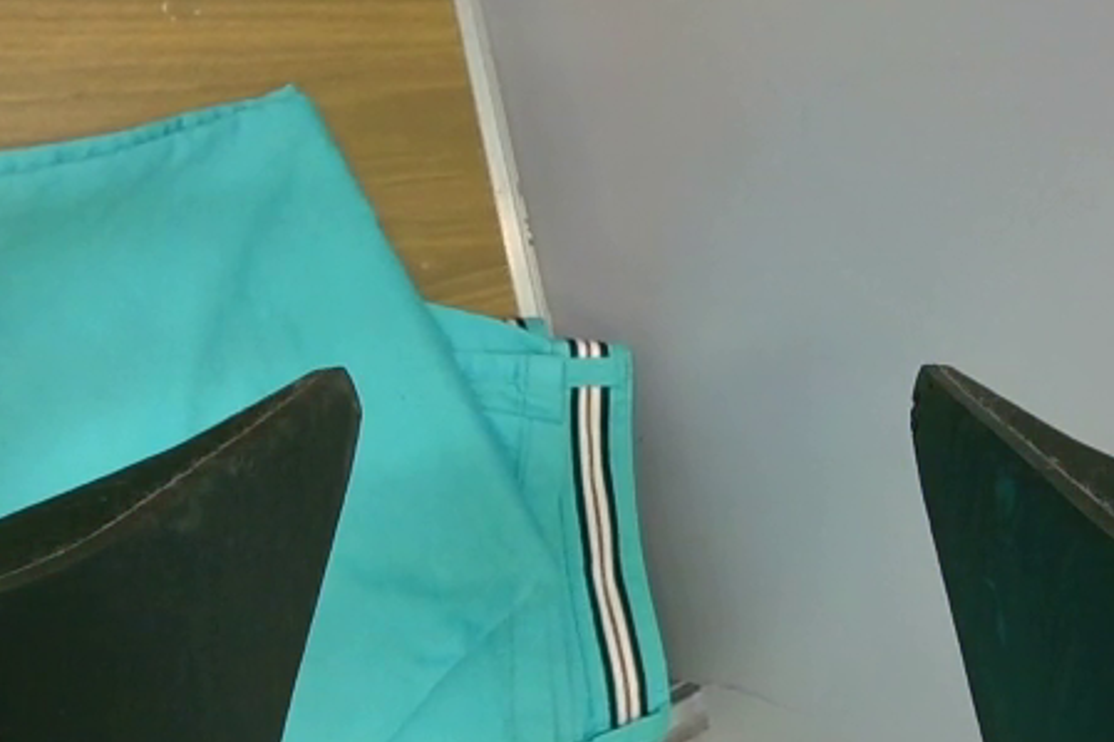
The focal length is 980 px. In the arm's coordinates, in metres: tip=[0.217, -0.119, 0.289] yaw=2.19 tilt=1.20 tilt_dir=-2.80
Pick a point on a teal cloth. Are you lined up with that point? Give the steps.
Teal cloth: at (85, 299)
Going straight down, the gripper lands at: (227, 459)
Error right in the picture ~ -0.056 m
Error up in the picture ~ 0.051 m
Picture right, in the arm's axes = (cos(yaw), sin(yaw)) = (cos(2.19), sin(2.19)) = (-0.580, 0.814)
Picture up, in the arm's axes = (-sin(yaw), cos(yaw)) = (-0.814, -0.580)
Move = error right * picture right + error up * picture up = -0.056 * (-0.580, 0.814) + 0.051 * (-0.814, -0.580) = (-0.009, -0.075) m
New position = tip + move = (0.217, -0.119) + (-0.009, -0.075) = (0.208, -0.194) m
Distance to move = sqrt((-0.009)**2 + (-0.075)**2) = 0.076 m
Lined up (within 0.02 m)? 0.076 >= 0.02, so no
